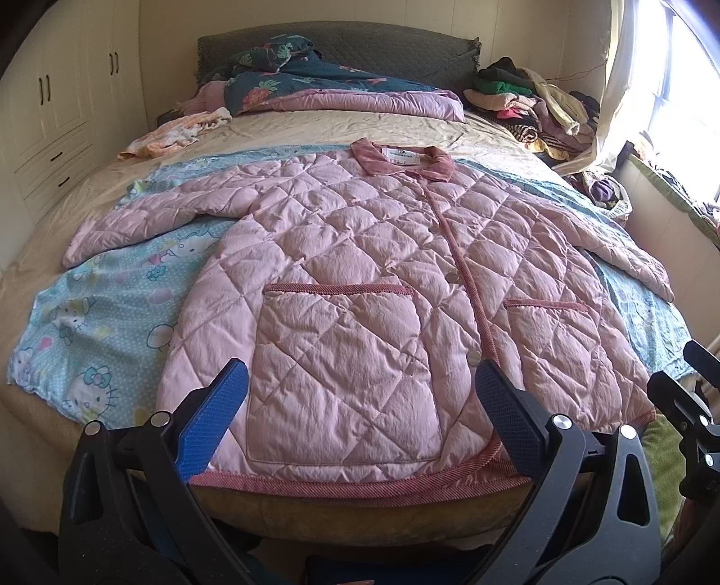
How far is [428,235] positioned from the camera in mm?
354

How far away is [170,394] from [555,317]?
1.280 feet

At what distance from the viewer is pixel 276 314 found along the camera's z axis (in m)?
0.241

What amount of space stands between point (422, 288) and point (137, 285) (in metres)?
0.359

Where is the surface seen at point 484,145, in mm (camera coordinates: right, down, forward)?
(490, -553, 904)

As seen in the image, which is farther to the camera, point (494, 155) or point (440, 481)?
point (494, 155)

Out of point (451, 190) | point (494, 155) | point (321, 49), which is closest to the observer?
point (451, 190)

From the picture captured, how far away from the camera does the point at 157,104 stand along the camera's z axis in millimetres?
1652

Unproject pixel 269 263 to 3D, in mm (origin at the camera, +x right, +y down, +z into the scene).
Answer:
(-96, -24, 285)

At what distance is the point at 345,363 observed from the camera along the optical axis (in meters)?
0.214

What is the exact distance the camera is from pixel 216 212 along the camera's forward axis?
383 mm

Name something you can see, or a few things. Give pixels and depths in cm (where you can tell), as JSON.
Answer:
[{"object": "pink quilted jacket", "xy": [360, 279], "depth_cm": 28.2}, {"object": "light blue cartoon-print sheet", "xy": [99, 315]}, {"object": "dark floral quilt", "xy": [315, 77], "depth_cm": 118.2}]

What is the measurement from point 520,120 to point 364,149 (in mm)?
1502

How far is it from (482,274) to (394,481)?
23.8 cm

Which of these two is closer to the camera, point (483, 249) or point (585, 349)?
point (585, 349)

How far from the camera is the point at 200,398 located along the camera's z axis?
0.076 meters

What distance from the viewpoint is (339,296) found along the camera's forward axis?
0.850 feet

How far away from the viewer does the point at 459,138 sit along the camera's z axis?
0.914 metres
